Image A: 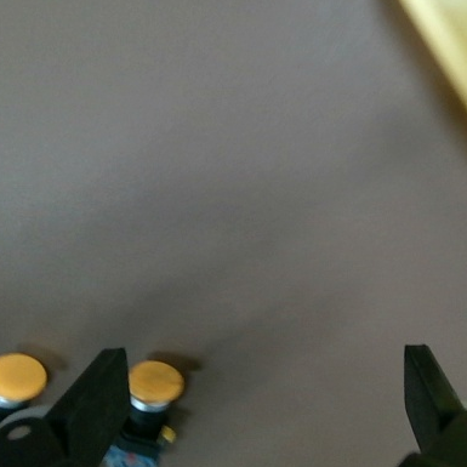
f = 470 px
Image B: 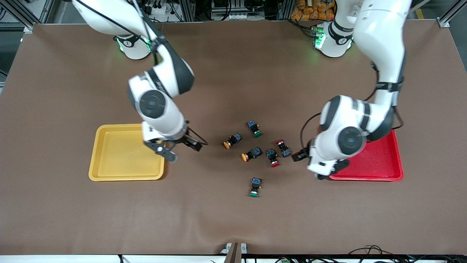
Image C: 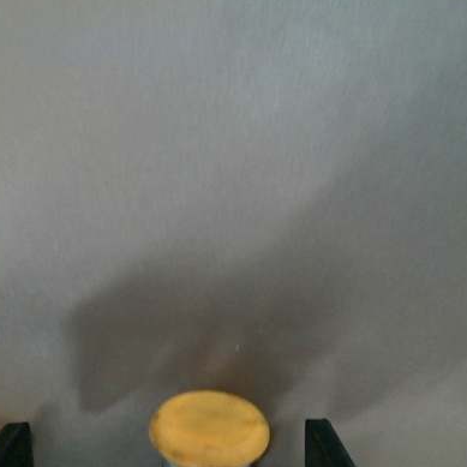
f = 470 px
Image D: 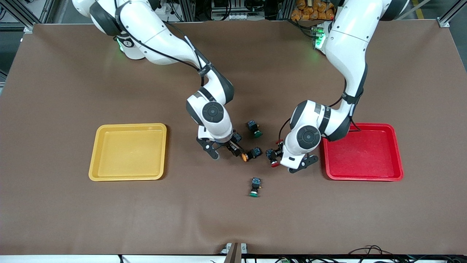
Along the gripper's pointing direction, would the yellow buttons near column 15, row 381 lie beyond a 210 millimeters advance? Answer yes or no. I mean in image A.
No
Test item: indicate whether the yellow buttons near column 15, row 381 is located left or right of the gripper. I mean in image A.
Left for the yellow buttons near column 15, row 381.
